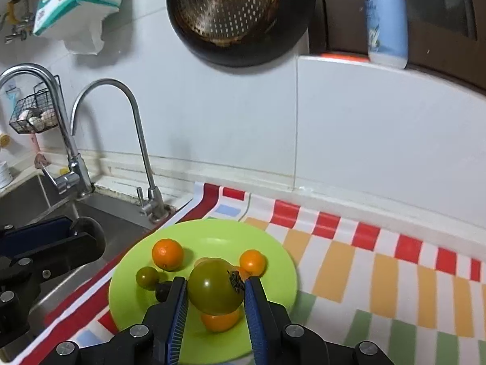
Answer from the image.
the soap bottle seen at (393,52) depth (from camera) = 8.0 in
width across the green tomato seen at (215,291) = 1.1 in
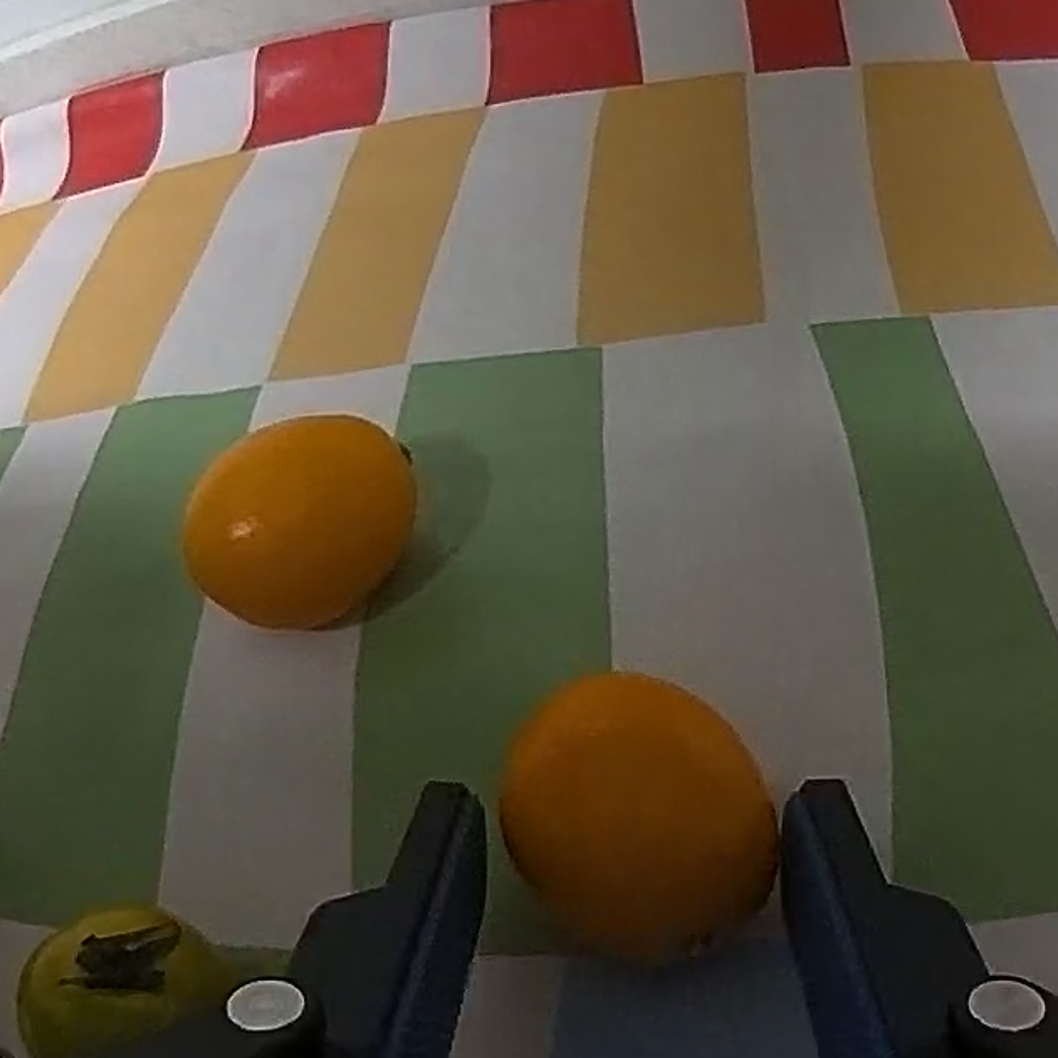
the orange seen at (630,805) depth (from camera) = 4.3 in
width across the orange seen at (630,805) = 1.1 in
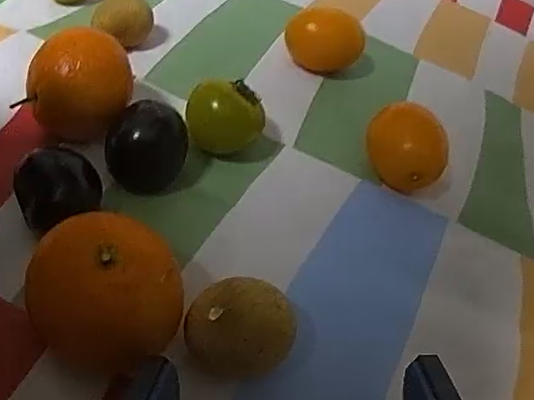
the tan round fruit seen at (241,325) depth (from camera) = 5.1 in
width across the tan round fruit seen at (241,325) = 1.1 in
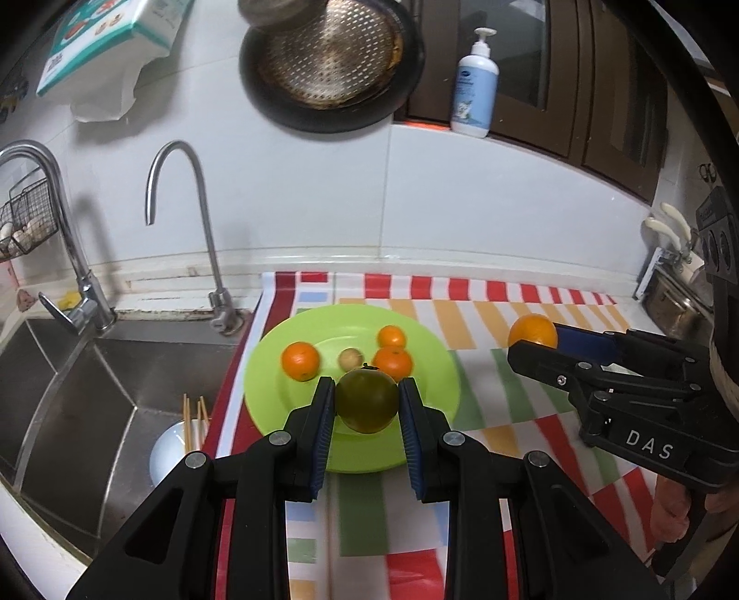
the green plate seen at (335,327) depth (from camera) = 13.6 in
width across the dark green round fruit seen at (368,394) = 1.0 in
